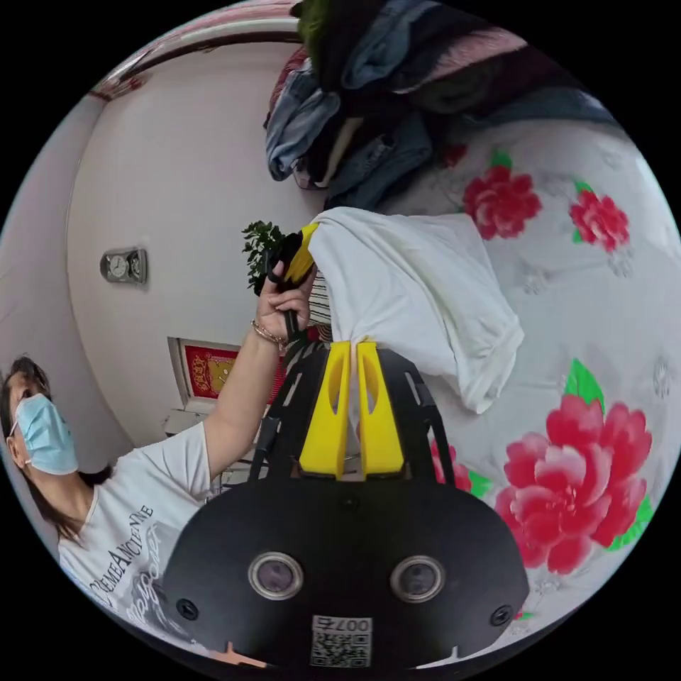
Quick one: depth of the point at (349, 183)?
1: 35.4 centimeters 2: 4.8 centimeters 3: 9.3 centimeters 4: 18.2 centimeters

1

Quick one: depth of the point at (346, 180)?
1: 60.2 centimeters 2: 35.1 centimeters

2

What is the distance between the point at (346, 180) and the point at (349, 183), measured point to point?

0.9 centimeters

